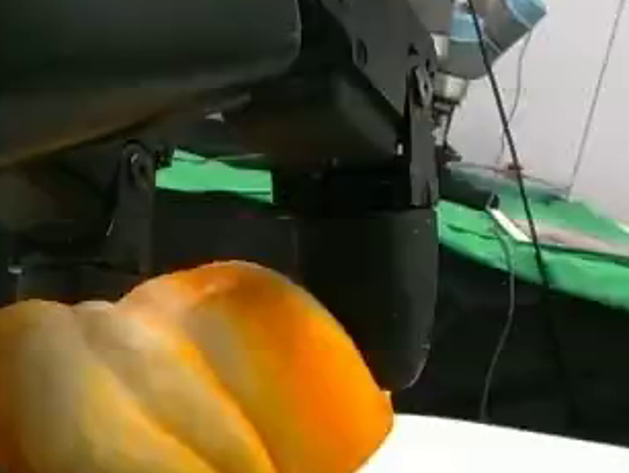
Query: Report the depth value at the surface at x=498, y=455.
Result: About 0.487 m from the camera.
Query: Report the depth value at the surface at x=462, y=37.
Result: About 1.275 m from the camera.
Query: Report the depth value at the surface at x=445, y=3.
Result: About 1.168 m from the camera.
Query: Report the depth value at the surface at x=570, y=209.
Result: About 1.377 m from the camera.
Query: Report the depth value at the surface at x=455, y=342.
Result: About 0.813 m from the camera.
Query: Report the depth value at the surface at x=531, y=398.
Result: About 0.834 m from the camera.
